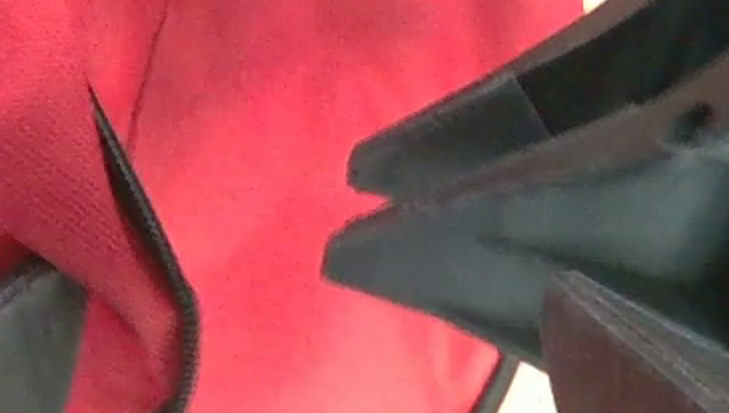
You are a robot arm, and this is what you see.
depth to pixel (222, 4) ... 22.9 centimetres.
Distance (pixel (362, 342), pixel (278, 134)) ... 7.4 centimetres.
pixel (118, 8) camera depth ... 20.4 centimetres.
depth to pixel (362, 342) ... 27.7 centimetres.
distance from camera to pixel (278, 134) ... 25.0 centimetres.
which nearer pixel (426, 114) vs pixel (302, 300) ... Pixel (426, 114).
